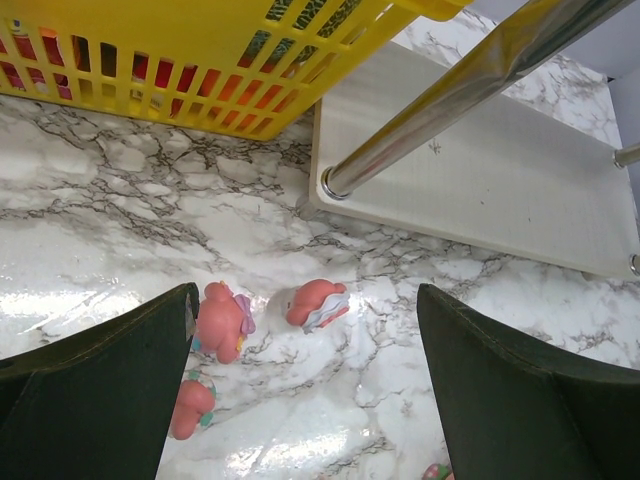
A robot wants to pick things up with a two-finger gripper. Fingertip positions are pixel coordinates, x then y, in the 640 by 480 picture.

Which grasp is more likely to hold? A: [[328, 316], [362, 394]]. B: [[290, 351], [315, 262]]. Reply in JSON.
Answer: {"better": "B", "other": "finger_hits_object"}

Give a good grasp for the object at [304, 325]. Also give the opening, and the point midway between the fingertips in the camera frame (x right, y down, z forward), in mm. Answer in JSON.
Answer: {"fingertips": [[295, 274], [325, 334]], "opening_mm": 58, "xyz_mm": [-10, 51, 338]}

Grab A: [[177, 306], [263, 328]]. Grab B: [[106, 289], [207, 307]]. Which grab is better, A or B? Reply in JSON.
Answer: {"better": "A", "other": "finger_hits_object"}

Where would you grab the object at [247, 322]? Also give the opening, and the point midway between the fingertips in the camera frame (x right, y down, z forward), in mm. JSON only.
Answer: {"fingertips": [[182, 319], [258, 325]], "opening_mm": 59, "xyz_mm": [-79, 61, 307]}

